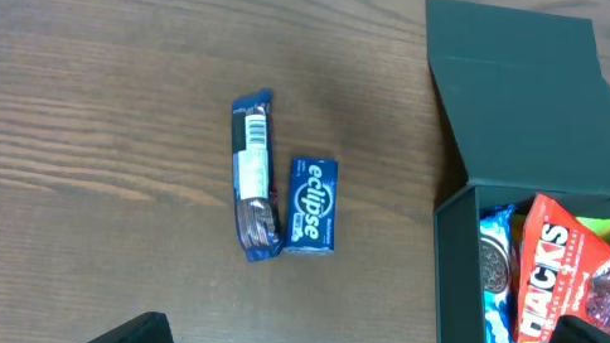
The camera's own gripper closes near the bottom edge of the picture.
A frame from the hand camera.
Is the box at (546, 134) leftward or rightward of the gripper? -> right
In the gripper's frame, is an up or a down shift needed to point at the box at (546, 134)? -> down
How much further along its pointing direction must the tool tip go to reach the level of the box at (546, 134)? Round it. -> 27 centimeters
